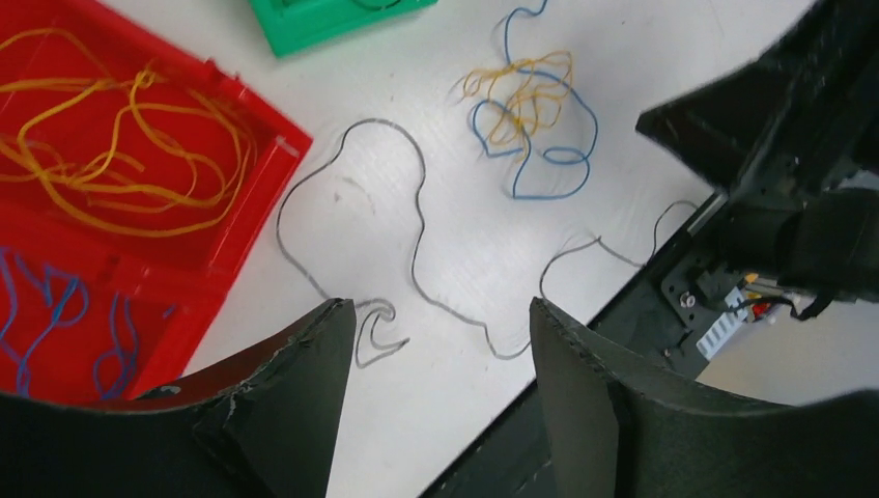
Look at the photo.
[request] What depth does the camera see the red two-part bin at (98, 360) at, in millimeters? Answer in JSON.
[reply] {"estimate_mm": 304}
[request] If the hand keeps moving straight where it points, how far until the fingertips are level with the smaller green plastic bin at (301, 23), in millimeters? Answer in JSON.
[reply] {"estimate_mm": 206}
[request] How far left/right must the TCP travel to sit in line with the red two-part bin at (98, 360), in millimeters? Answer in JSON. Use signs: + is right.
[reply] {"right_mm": -236}
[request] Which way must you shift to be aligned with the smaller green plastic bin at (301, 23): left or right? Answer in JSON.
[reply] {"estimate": "left"}
